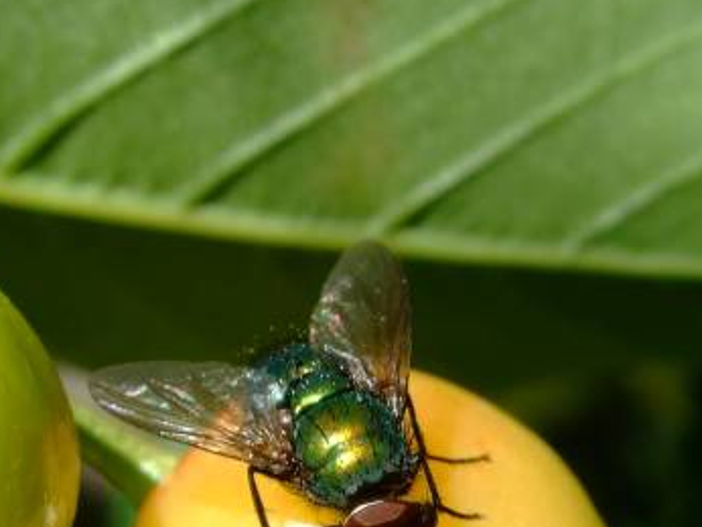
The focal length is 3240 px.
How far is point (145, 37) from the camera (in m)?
0.129
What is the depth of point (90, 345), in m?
0.136
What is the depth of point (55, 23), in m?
0.128
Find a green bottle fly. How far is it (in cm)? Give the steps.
Pixel: (311, 418)
Edge pixels: (108, 367), (481, 459)
Size in the image = sqrt((481 - 108)^2 + (459 - 367)^2) = 384 px
True size: about 1.5 cm
Depth = focal length * true size / size in the image = 3240 * 1.5 / 384 = 12.7 cm
